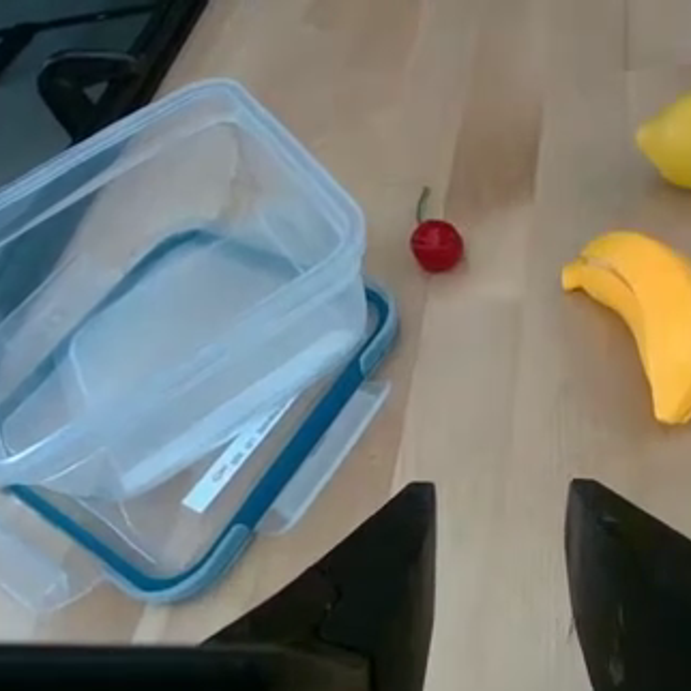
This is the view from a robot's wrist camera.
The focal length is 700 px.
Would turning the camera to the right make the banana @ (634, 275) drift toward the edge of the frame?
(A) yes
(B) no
B
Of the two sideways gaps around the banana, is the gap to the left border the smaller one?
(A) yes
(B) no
B
